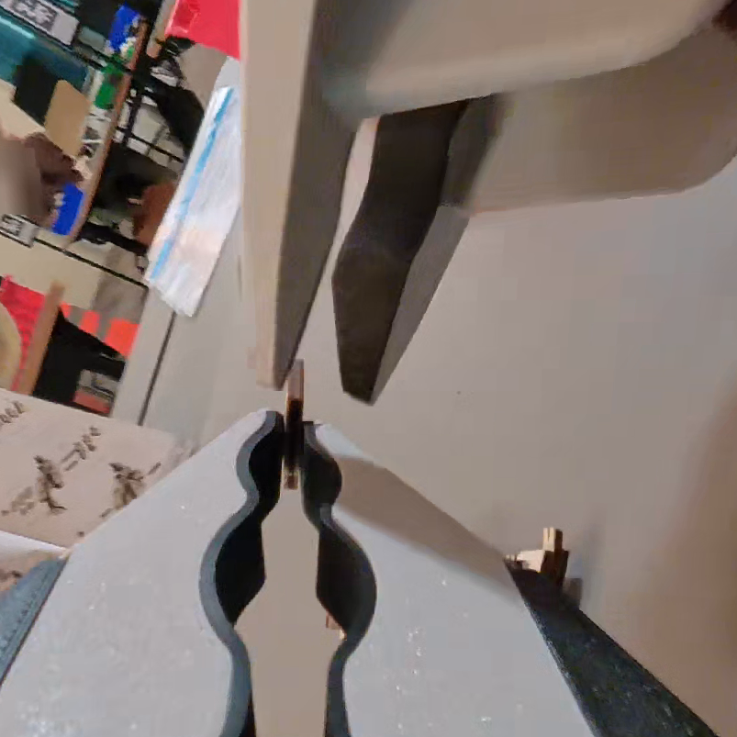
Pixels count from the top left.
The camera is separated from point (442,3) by 0.102m.
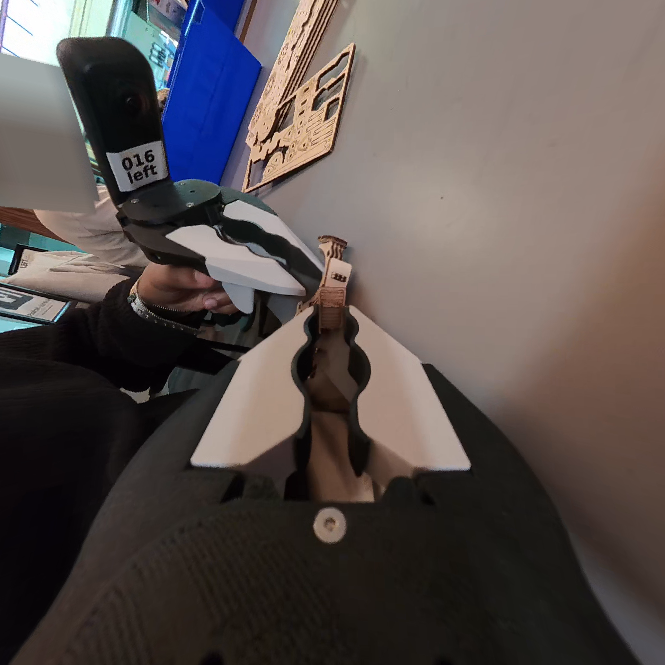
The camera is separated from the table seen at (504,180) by 0.116m.
